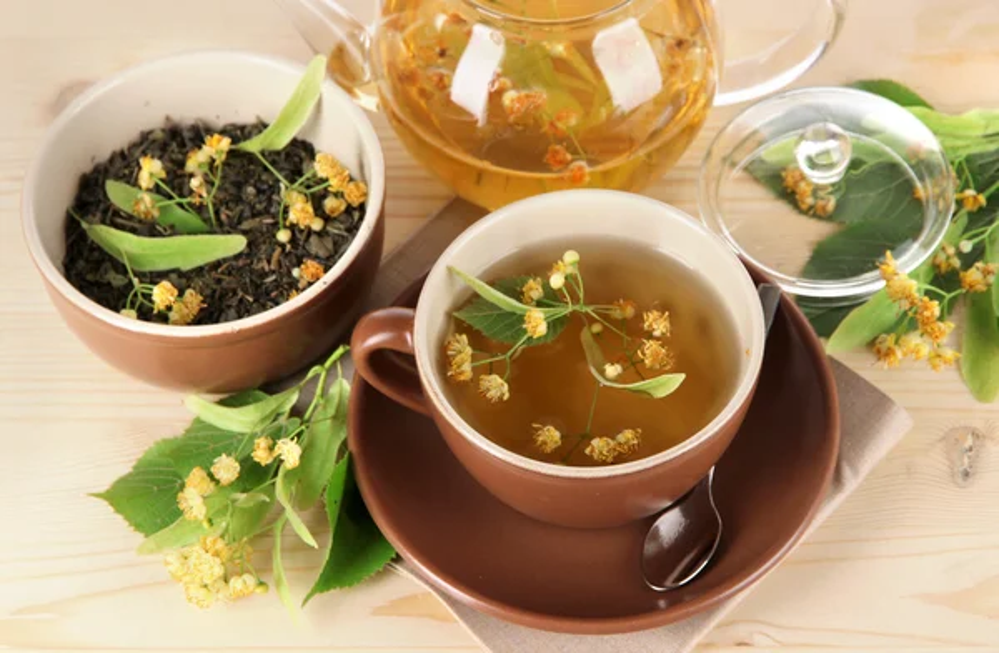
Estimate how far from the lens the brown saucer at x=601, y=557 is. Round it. 57 cm or so.
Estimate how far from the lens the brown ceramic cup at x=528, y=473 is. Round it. 53 cm or so.
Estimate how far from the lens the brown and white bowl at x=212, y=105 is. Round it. 66 cm or so.
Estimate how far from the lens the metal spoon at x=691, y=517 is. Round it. 57 cm or so.
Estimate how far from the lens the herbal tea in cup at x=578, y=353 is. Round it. 59 cm or so.
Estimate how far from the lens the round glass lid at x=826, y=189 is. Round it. 68 cm or so.
